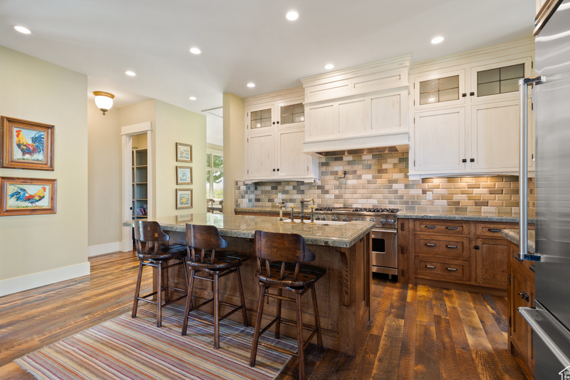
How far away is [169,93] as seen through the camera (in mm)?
4655

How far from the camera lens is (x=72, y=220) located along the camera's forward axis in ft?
12.4

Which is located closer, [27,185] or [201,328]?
[201,328]

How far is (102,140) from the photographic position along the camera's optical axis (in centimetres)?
515

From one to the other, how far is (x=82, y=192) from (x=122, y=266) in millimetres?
1290

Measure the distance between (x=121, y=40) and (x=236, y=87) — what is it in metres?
1.76

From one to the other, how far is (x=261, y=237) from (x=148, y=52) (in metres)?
2.94

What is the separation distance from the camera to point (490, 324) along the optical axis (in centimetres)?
236

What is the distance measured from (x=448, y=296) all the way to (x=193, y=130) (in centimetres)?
536

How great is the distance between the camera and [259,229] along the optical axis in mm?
2106

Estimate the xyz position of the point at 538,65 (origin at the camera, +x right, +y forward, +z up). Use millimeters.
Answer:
(959, 1016, 472)

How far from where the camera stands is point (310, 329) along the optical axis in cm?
198

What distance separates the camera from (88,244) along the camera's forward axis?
439cm

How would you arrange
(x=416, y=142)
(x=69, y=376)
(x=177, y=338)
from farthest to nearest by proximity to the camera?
(x=416, y=142) > (x=177, y=338) > (x=69, y=376)

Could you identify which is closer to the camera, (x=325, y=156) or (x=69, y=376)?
(x=69, y=376)

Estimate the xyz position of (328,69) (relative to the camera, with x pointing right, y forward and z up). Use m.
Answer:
(0.61, 3.79, 1.72)

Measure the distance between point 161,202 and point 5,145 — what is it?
7.39ft

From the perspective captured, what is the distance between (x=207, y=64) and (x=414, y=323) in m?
3.85

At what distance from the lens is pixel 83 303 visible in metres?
2.83

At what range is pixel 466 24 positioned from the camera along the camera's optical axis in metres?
2.76

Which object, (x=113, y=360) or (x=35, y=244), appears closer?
(x=113, y=360)

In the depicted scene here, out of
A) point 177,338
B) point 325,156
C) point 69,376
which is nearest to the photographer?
point 69,376

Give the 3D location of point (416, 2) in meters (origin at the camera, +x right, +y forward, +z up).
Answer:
(1.19, 2.42, 1.70)
